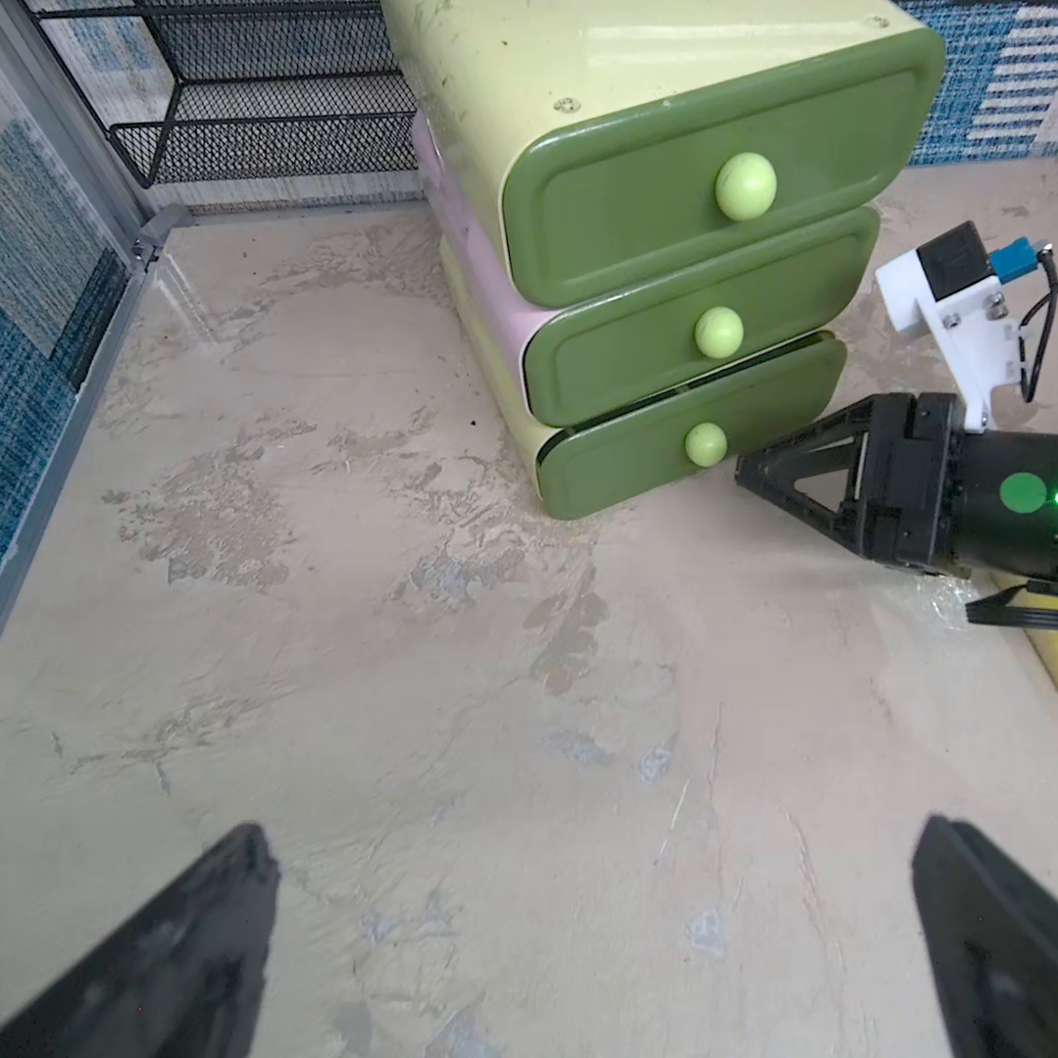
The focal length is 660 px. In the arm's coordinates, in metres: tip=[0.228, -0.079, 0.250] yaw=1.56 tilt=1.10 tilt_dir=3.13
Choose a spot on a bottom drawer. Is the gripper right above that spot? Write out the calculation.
Bottom drawer: pixel (593, 463)
Going straight down, the gripper lands at: (605, 953)
Gap right in the image: about -0.006 m
Gap up in the image: about 0.211 m
Image right, in the arm's axes = (cos(yaw), sin(yaw)) = (cos(1.56), sin(1.56)) = (0.011, 1.000)
Image up, in the arm's axes = (-sin(yaw), cos(yaw)) = (-1.000, 0.011)
Move = gap right * image right + gap up * image up = -0.006 * (0.011, 1.000) + 0.211 * (-1.000, 0.011) = (-0.211, -0.004) m
New position = tip + move = (0.228, -0.079) + (-0.211, -0.004) = (0.017, -0.083) m
Length of the move = sqrt((-0.211)^2 + (-0.004)^2) = 0.211 m
Lined up (within 0.02 m)? 0.211 >= 0.02, so no
